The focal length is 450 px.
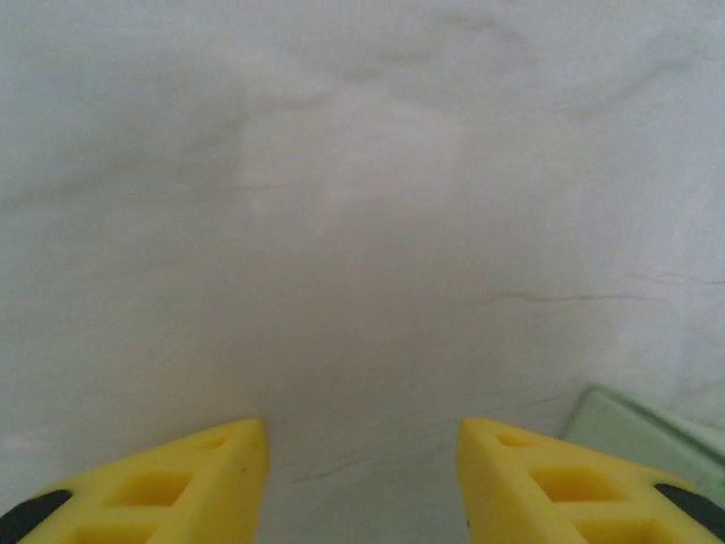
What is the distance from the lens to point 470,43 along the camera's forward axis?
8.6cm

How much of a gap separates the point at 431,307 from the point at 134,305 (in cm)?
6.0

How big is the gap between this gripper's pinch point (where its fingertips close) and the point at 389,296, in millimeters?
31

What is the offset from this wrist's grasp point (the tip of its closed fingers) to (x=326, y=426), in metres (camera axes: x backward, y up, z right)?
(-0.006, 0.001, -0.007)

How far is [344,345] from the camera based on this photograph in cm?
9.4

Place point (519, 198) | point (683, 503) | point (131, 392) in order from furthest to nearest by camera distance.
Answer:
1. point (519, 198)
2. point (131, 392)
3. point (683, 503)

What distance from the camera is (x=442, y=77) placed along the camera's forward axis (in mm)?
86

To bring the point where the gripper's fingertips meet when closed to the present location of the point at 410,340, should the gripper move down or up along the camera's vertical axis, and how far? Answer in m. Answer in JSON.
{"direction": "up", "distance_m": 0.020}

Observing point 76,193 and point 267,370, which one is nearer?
point 76,193

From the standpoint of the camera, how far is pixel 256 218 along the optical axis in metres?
0.080

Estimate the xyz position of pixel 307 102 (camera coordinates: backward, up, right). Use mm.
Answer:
(-77, 30, -8)

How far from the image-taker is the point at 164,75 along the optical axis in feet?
0.223

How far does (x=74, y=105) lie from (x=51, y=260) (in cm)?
2.4

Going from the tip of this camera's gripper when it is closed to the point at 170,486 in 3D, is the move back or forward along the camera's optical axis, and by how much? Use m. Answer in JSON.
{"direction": "back", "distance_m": 0.022}

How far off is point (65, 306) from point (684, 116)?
0.148m

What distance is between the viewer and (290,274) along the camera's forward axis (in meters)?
0.085

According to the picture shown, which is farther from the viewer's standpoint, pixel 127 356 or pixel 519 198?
pixel 519 198

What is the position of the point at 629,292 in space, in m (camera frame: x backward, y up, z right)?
(-0.127, -0.006, 0.079)

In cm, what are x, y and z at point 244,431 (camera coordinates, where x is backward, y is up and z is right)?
(-8.3, -3.0, -2.1)

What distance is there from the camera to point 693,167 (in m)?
0.123

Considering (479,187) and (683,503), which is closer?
(683,503)

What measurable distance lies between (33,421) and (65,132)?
4.8 centimetres

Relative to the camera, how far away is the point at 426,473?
0.115 m

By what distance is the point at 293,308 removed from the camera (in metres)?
0.087

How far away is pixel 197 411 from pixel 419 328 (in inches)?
1.95

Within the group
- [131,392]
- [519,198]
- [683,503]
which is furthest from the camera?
[519,198]

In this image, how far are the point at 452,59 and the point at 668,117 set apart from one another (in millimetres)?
68
